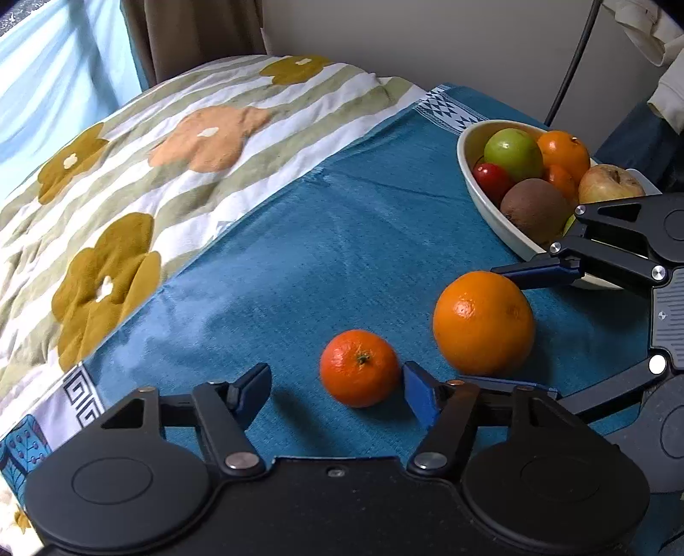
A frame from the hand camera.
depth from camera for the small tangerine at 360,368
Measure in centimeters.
about 14.3 cm
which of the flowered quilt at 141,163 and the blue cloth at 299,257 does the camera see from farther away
the flowered quilt
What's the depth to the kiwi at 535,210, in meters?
about 0.184 m
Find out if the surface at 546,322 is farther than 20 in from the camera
no
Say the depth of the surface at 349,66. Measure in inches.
about 27.7 in
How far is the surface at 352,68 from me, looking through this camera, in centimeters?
about 69.7 cm
